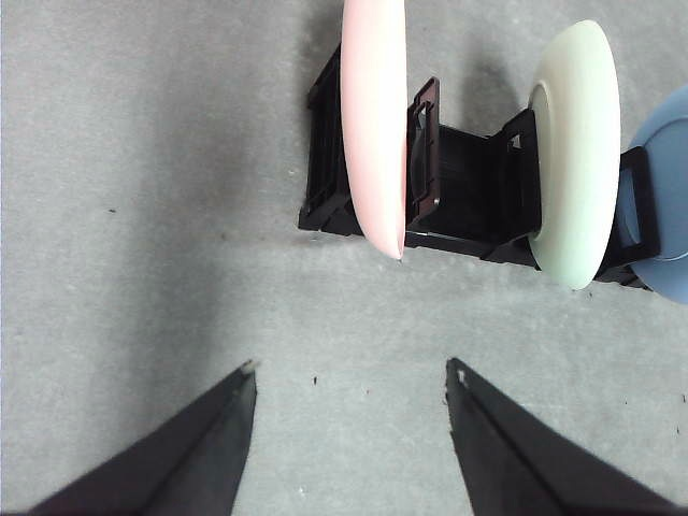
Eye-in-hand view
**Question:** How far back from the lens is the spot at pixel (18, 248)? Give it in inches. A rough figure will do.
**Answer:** ~12 inches

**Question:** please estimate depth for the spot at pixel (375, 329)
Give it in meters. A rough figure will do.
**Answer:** ~0.38 meters

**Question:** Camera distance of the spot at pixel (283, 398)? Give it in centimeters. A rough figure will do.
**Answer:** ~34 centimeters

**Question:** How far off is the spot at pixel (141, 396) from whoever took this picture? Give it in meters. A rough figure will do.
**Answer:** ~0.31 meters

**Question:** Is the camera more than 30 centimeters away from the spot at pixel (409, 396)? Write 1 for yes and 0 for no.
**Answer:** 1

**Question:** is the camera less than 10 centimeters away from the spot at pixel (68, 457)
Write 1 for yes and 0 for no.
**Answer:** 0

